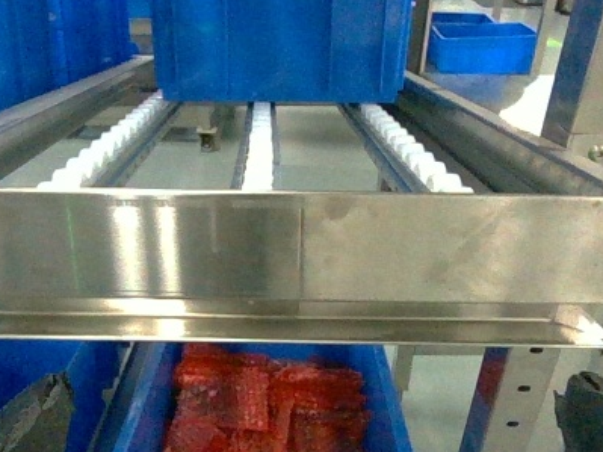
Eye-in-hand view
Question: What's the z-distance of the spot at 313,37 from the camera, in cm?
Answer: about 77.8cm

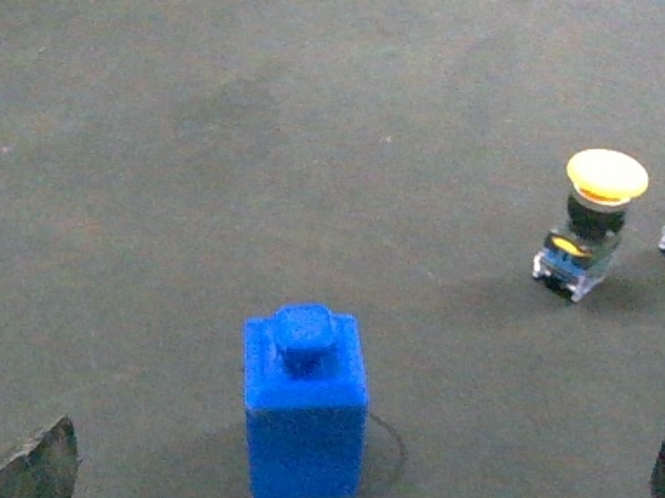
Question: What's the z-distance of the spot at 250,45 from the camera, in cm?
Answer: about 66.0cm

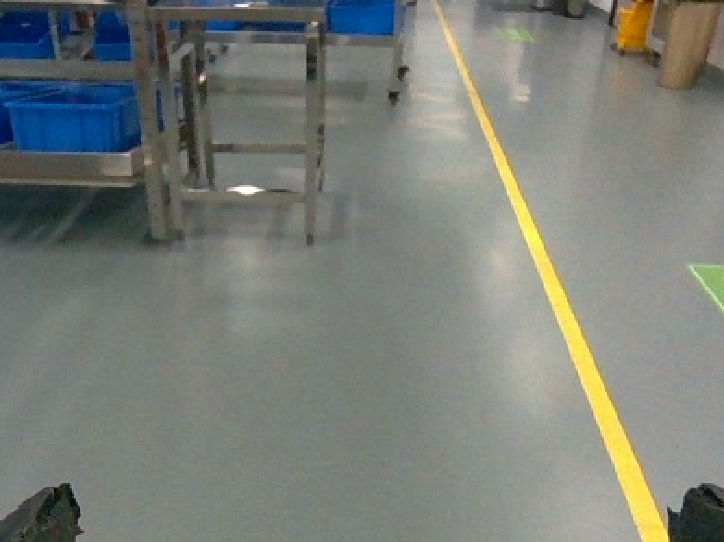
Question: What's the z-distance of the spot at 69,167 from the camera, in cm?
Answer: about 233.3cm

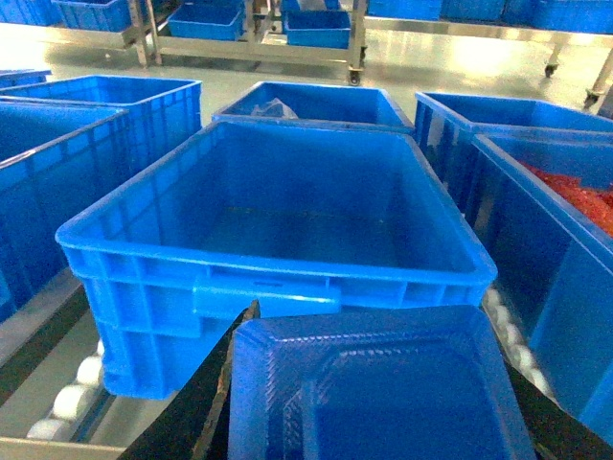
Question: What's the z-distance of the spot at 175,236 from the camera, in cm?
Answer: about 46.8cm

